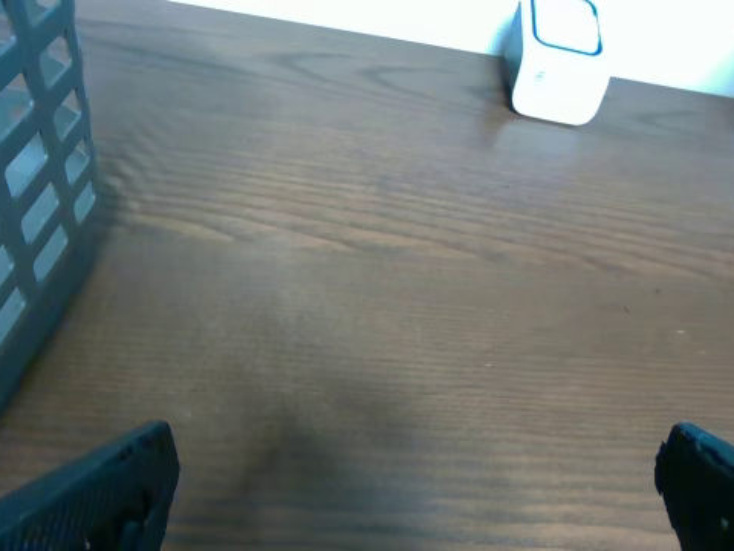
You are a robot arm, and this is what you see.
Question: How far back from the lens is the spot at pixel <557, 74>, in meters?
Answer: Approximately 0.441 m.

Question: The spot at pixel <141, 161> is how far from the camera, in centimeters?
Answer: Approximately 34.7 cm.

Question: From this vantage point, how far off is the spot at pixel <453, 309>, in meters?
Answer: Approximately 0.299 m.

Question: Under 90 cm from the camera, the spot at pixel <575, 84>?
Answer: Yes.

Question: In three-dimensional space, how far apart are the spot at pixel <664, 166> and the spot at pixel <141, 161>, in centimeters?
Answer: Approximately 45.8 cm.

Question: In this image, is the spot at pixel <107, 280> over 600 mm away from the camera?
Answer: No.

